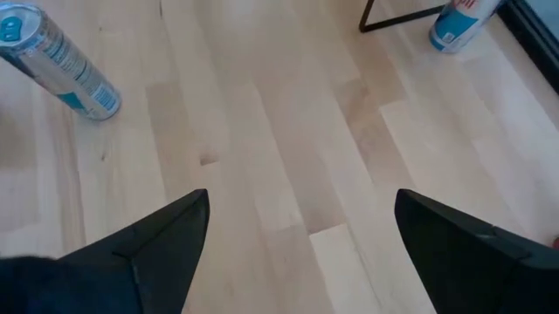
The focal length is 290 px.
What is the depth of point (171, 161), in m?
0.341
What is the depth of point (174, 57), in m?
0.391
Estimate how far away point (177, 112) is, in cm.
36.3
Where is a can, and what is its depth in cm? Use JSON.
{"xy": [39, 51], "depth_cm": 24.7}
